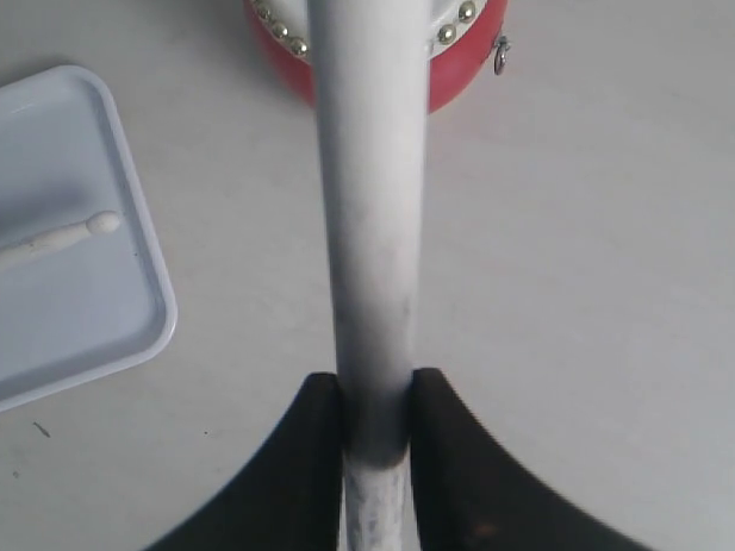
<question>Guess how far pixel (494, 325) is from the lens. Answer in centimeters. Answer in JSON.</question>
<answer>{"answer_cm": 35.4}</answer>
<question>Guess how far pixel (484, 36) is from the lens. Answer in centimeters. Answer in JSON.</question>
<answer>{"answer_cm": 28.4}</answer>
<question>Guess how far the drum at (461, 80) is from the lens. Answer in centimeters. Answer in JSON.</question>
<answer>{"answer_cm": 30.4}</answer>
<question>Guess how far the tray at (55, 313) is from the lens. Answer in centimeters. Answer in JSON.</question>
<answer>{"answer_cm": 37.5}</answer>
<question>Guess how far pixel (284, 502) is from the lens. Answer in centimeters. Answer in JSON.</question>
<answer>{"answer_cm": 7.5}</answer>
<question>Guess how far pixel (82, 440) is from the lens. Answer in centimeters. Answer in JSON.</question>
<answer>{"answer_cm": 37.4}</answer>
